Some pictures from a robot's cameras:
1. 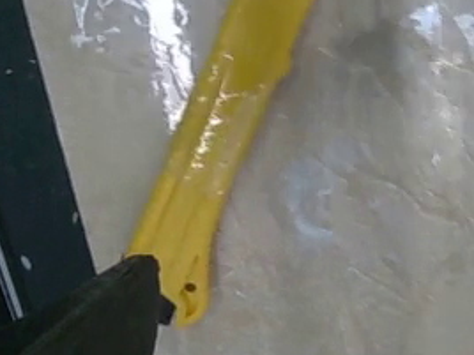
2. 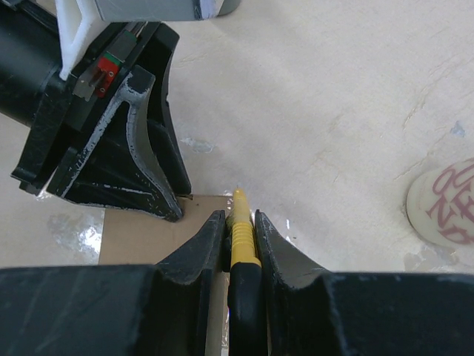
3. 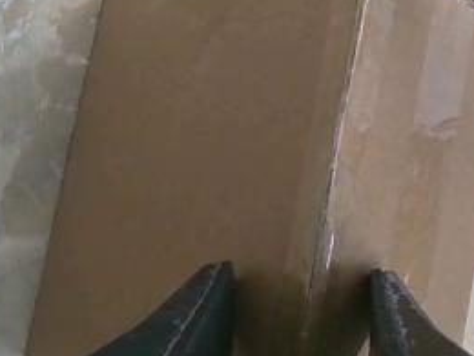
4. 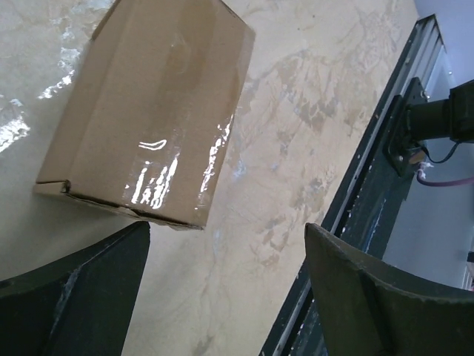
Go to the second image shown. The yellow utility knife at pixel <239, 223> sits 4.9 inches from the camera.
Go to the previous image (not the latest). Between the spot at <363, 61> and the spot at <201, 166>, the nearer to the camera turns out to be the spot at <363, 61>.
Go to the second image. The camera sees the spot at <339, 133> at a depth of 12.0 inches.
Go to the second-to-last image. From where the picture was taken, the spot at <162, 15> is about 7.4 inches away.
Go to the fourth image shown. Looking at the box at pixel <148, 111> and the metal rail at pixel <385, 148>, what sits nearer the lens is the box.
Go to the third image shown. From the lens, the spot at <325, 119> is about 5.5 inches away.
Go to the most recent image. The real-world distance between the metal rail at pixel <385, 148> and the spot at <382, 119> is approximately 2.1 inches.
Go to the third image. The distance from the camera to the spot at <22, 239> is 8.1 inches.
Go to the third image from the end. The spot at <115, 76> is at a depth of 4.8 inches.
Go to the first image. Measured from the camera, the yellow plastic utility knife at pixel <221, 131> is 8.8 inches away.
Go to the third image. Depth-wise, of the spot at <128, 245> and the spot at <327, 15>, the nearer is the spot at <327, 15>.
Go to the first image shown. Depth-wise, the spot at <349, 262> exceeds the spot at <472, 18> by 1.5 inches.
